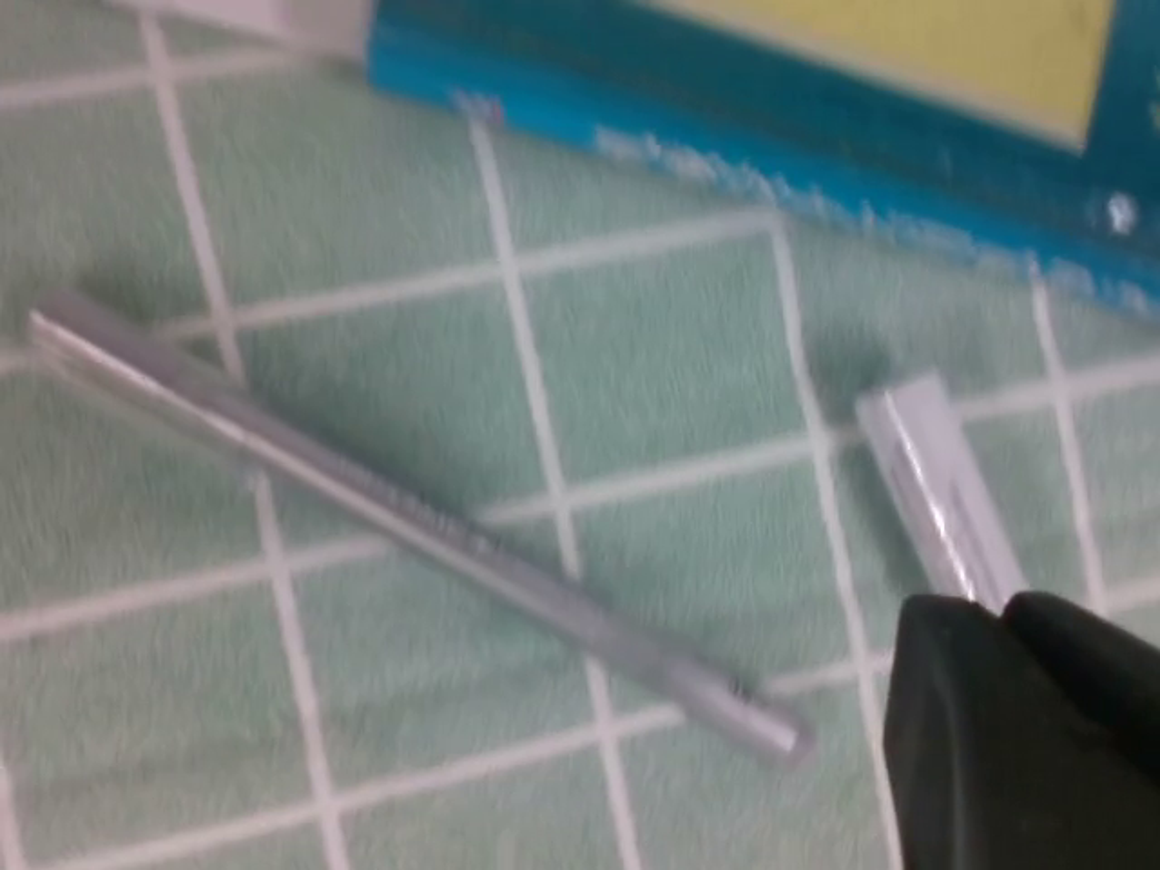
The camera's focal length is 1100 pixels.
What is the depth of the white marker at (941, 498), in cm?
21.8
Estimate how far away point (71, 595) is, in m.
0.191
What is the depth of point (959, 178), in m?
0.207
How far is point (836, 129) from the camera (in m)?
0.203
